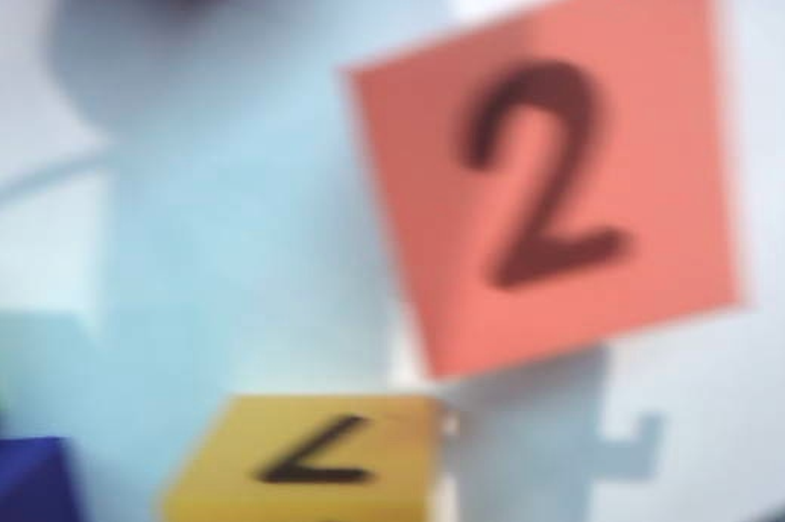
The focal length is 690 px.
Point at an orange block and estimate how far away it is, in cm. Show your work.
Location: (547, 141)
Opposite edges: (388, 219), (718, 137)
Size in the image = sqrt((718 - 388)^2 + (219 - 137)^2) = 340 px
Actual size: about 4.6 cm
Distance = focal length * actual size / size in the image = 690 * 4.6 / 340 = 9.3 cm
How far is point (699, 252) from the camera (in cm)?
10.0
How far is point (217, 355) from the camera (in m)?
0.166
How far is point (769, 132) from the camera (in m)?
0.140
